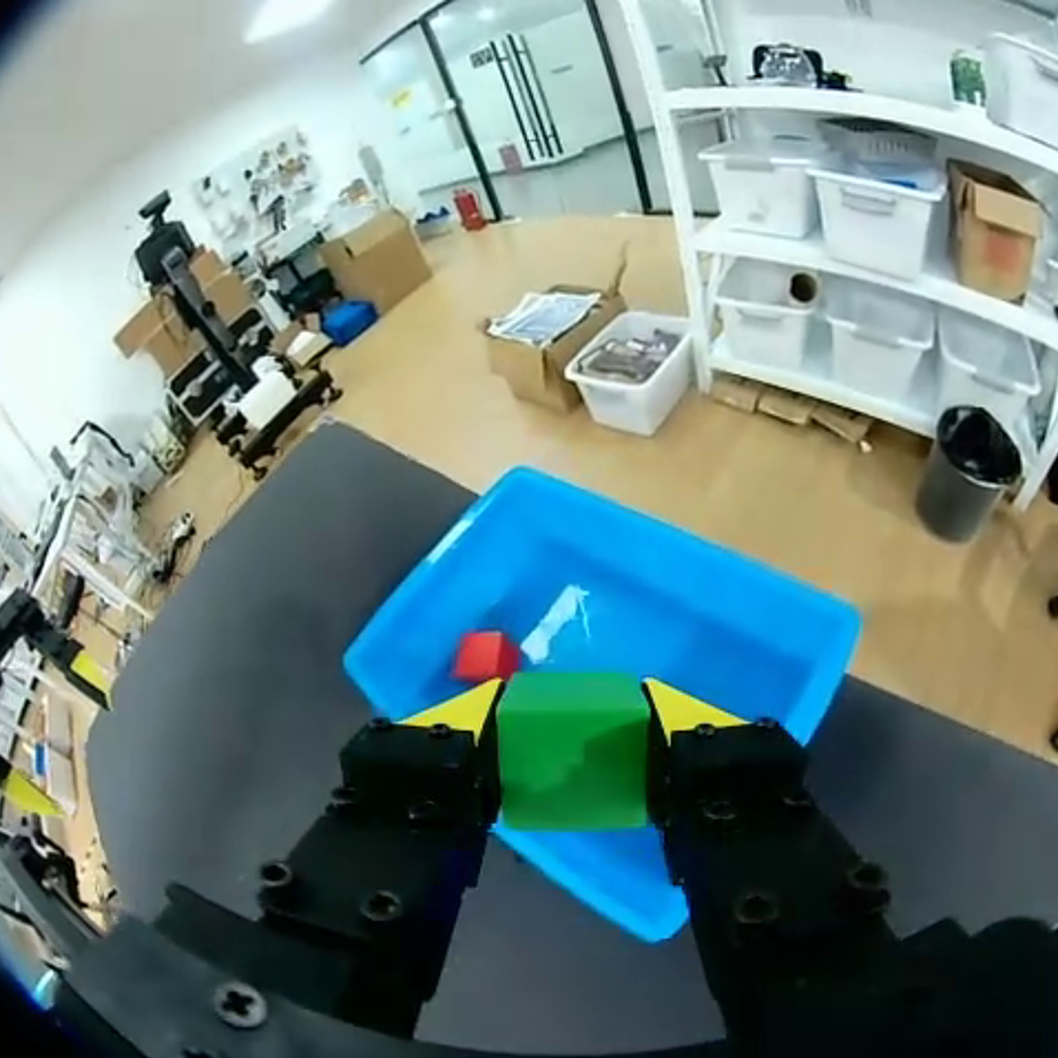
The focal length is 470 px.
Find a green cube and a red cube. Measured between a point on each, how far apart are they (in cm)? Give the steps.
Green cube: at (572, 751), depth ≈ 9.6 cm
Red cube: at (483, 656), depth ≈ 26.3 cm
Difference across the image ≈ 6.7 cm
Depth difference = 26.3 - 9.6 = 16.7 cm
Distance = sqrt(difference across the image^2 + depth difference^2) = sqrt(6.7^2 + 16.7^2) = 18.0 cm
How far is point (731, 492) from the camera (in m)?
1.234
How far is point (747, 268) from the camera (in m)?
1.205
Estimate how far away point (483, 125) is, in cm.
262.8
